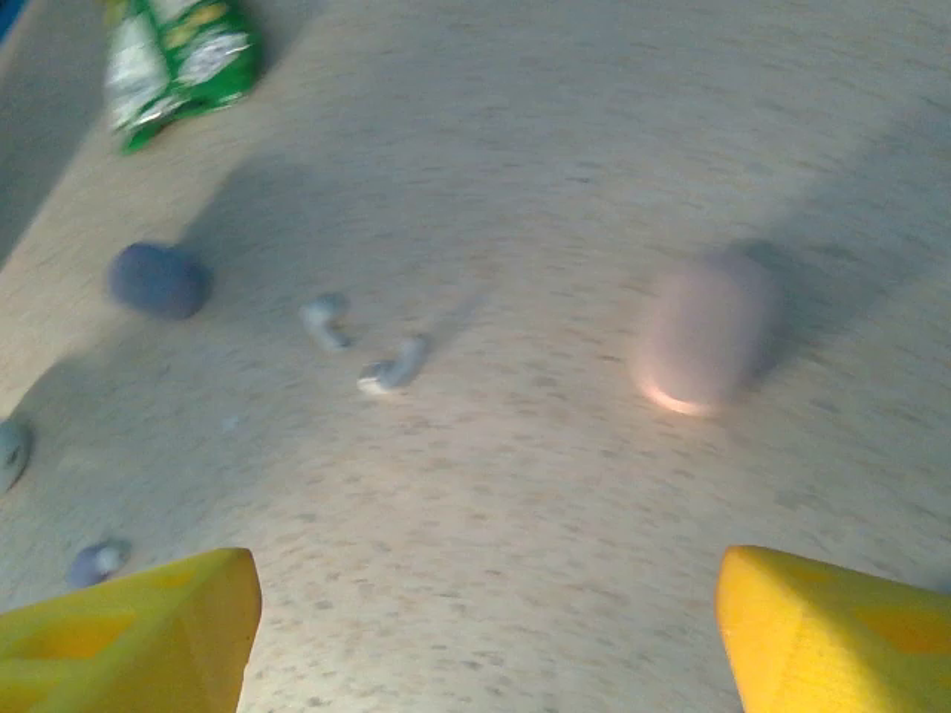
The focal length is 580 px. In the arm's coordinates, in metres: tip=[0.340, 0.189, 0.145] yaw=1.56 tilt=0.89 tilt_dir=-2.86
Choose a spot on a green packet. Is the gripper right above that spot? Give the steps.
Green packet: pixel (183, 60)
Where the gripper would land: (609, 588)
Offset right in the picture ≈ -0.244 m
Offset up in the picture ≈ 0.324 m
Picture right, in the arm's axes = (cos(yaw), sin(yaw)) = (cos(1.56), sin(1.56)) = (0.011, 1.000)
Picture up, in the arm's axes = (-sin(yaw), cos(yaw)) = (-1.000, 0.011)
Move = offset right · picture right + offset up · picture up = -0.244 · (0.011, 1.000) + 0.324 · (-1.000, 0.011) = (-0.327, -0.240) m
Target = tip + move = (0.340, 0.189) + (-0.327, -0.240) = (0.013, -0.051) m
Length of the move = √((-0.327)² + (-0.240)²) = 0.406 m
Lined up (within 0.02 m)? 0.406 ≥ 0.02, so no
